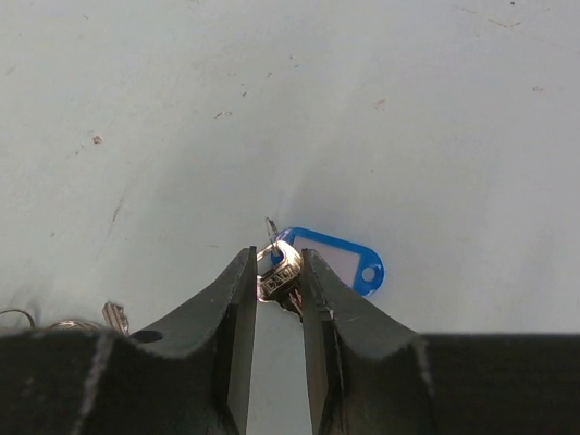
For this image, determine the depth of the spot at pixel (x=8, y=97). (Unit: metres) Number only. Answer: 0.197
How far into the scene is the spot at pixel (x=205, y=121), counting from the camera in metres? Number only. Answer: 0.198
Which of the spot at pixel (x=46, y=235) or the spot at pixel (x=383, y=44) is the shorter distance from the camera? Answer: spot at pixel (x=46, y=235)
What's the depth of the spot at pixel (x=140, y=101) in this frame in metres? Number only. Answer: 0.199
Give me the depth of the spot at pixel (x=260, y=188). (Unit: metres) Number only. Answer: 0.191
Need depth of the spot at pixel (x=88, y=24) from the camera. (Unit: metres) Number only. Answer: 0.208
Kindly provide the distance between the spot at pixel (x=205, y=121) and the spot at pixel (x=383, y=44). (Unit: metres) Number only. Answer: 0.097
If I drew a straight line from the spot at pixel (x=8, y=97) to the spot at pixel (x=260, y=188), how long would it be in metres? Number only. Answer: 0.129
